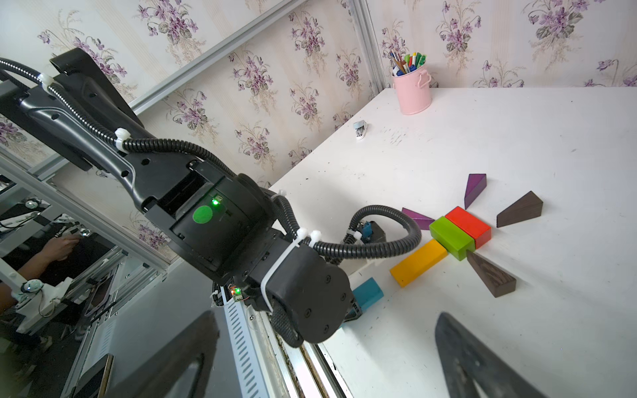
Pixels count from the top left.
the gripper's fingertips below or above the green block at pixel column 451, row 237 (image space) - below
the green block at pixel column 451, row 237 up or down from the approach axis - down
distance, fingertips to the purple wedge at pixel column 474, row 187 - 0.41 metres
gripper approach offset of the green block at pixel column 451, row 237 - 0.22 metres
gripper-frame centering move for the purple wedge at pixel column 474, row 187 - 0.27 metres to the right and 0.07 metres down
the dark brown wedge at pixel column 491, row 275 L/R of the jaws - right
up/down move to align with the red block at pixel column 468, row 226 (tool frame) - 0.10 metres down
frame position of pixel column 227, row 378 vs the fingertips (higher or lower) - lower
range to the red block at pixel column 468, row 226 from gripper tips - 0.34 metres
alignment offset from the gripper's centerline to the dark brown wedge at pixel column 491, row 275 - 0.22 metres to the right and 0.13 metres down
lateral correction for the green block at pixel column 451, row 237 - right
